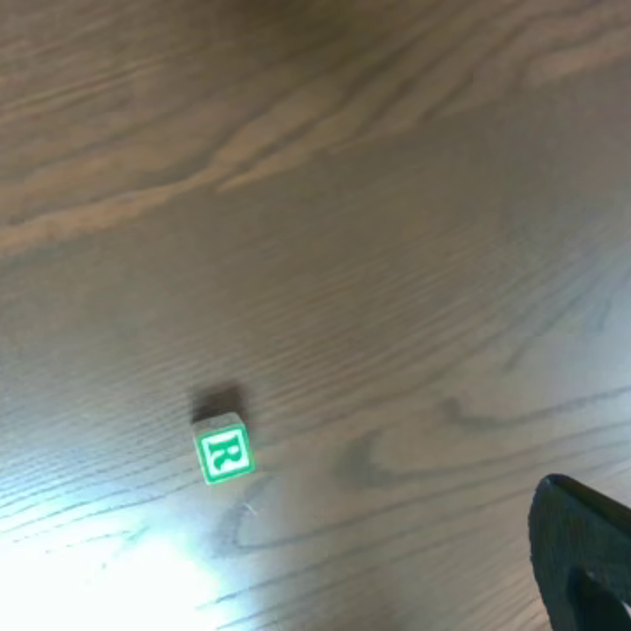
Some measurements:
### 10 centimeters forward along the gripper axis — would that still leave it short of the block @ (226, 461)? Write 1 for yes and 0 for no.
1

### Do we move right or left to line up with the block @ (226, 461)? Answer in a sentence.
To line up with the block @ (226, 461), the gripper must shift left.

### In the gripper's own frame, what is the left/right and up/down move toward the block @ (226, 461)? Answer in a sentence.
The sideways and vertical offset from the gripper's axis to the block @ (226, 461) is 1.1 centimeters to the left and 14.6 centimeters down.

